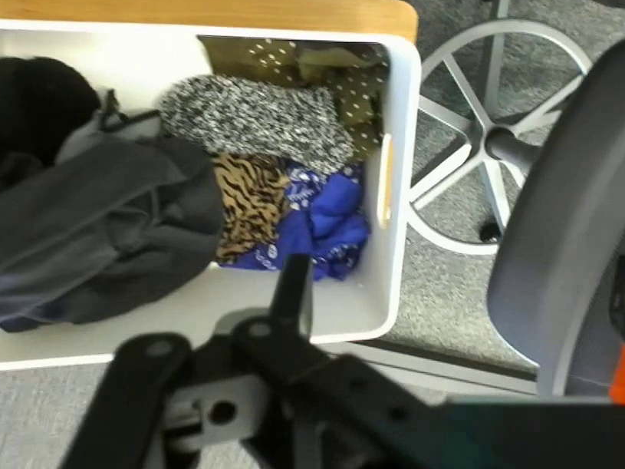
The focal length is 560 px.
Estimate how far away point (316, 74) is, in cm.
56.7
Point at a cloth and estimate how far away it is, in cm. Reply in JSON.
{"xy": [245, 117], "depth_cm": 57.7}
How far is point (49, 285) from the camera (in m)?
0.456
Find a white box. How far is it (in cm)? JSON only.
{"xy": [132, 57], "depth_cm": 55.7}
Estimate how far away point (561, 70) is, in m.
1.456
